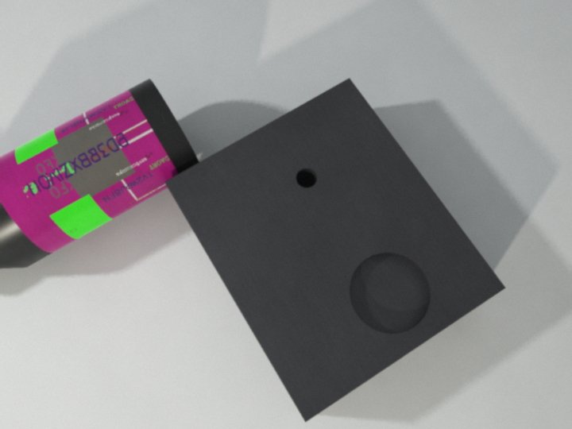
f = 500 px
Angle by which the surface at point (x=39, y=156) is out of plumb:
80°
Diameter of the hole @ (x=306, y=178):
13 mm
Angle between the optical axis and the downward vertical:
16°
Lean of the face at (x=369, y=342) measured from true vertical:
90°
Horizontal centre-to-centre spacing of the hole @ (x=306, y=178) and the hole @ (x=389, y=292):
83 mm
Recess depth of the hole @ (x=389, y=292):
7 mm
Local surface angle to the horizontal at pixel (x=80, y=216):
67°
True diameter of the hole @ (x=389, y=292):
46 mm
